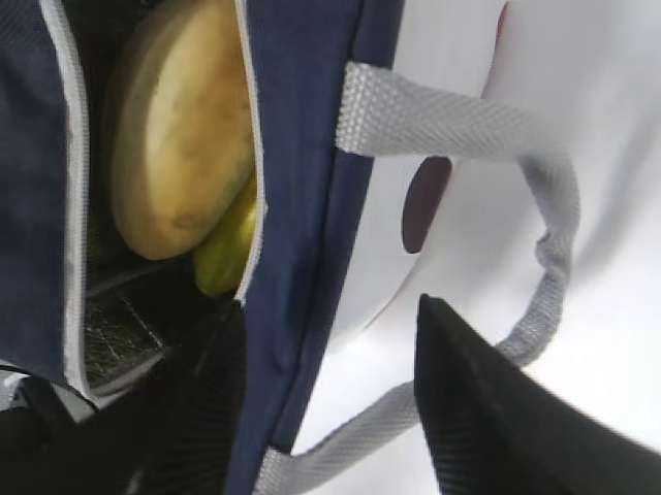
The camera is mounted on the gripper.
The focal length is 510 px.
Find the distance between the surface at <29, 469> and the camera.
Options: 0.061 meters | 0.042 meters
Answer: 0.061 meters
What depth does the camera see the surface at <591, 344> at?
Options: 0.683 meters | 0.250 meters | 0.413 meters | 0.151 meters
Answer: 0.250 meters
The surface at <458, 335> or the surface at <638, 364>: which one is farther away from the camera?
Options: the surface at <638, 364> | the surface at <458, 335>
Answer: the surface at <638, 364>
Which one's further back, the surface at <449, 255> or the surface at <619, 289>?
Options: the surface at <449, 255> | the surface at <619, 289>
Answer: the surface at <449, 255>
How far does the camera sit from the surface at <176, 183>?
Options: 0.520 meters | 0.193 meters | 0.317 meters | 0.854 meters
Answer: 0.193 meters
